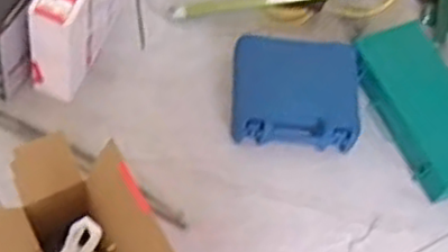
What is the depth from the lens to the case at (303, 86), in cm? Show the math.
Edge pixels: (231, 94), (359, 94)
Physical span parallel to the image plane ≈ 25.3 cm
Apparent span = 359 - 231 = 128 px
Focal length ≈ 790 px
Distance = focal length × physical span / apparent span = 790 × 25.3 / 128 = 156.1 cm
